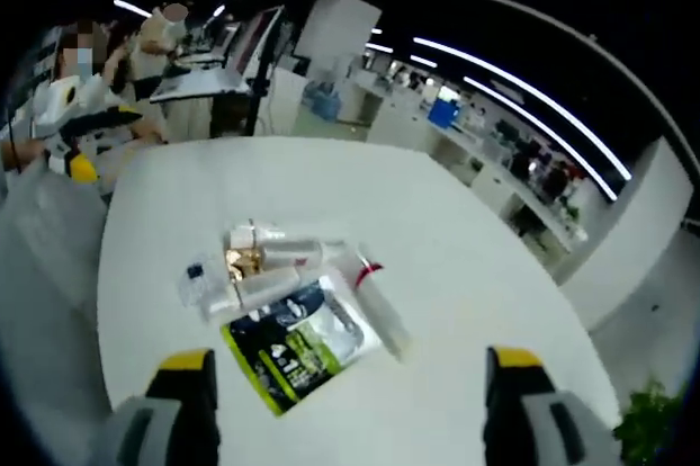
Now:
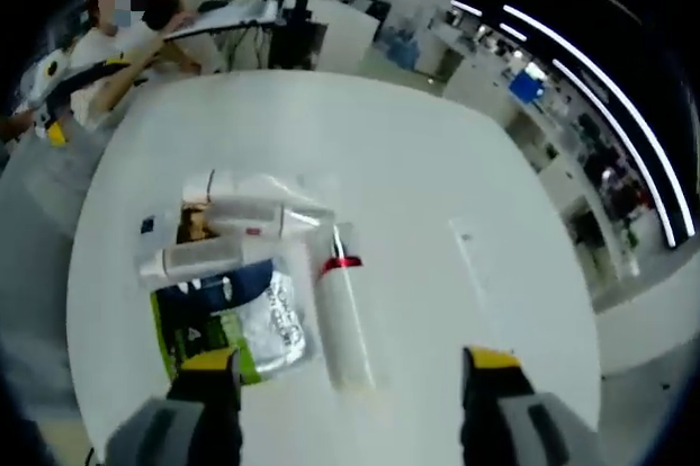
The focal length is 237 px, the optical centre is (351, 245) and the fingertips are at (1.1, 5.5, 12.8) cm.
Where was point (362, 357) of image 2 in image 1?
[405, 332]
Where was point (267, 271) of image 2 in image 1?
[319, 289]
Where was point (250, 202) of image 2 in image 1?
[292, 239]
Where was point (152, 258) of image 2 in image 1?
[223, 292]
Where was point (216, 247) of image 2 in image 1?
[277, 275]
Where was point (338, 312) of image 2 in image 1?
[379, 306]
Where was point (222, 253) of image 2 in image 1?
[283, 280]
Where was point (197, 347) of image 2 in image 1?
[285, 360]
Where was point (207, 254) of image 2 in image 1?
[272, 282]
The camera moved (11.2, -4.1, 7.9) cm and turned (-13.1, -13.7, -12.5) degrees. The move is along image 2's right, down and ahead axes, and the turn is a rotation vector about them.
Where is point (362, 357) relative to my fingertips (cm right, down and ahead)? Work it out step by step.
Same point in image 1: (405, 332)
Lens distortion: small
With the camera's turn undone = (405, 332) rotated by (13.1, 13.7, 12.5) degrees = (448, 294)
Disparity in x = 448 - 362 = 86 px
Pixels from centre = 448 - 351 = 97 px
Depth = (focal length * move right - pixels from centre * move ahead) / disparity = (237 * 11.2 - 97 * 7.9) / 86 = (2654.4 - 766.3) / 86 = 1888.1 / 86 = 22.0 cm
Right of the camera: about 1.1 cm
Down from the camera: about 11.4 cm
Offset = (right, down, depth) - fingertips = (1.1, 11.4, 22.0) - (1.1, 5.5, 12.8) = (0.0, 5.9, 9.2) cm
Between the fingers? no
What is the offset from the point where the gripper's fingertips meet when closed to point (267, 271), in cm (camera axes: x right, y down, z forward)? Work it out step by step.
Same point in image 1: (319, 289)
Lens distortion: small
With the camera's turn undone = (319, 289) rotated by (13.1, 13.7, 12.5) degrees = (373, 233)
Disparity in x = 373 - 267 = 106 px
Pixels from centre = 373 - 351 = 22 px
Depth = (focal length * move right - pixels from centre * move ahead) / disparity = (237 * 11.2 - 22 * 7.9) / 106 = (2654.4 - 173.8) / 106 = 2480.6 / 106 = 23.4 cm
Right of the camera: about -8.8 cm
Down from the camera: about 2.7 cm
Offset = (right, down, depth) - fingertips = (-8.8, 2.7, 23.4) - (1.1, 5.5, 12.8) = (-9.9, -2.8, 10.6) cm
Between the fingers? no
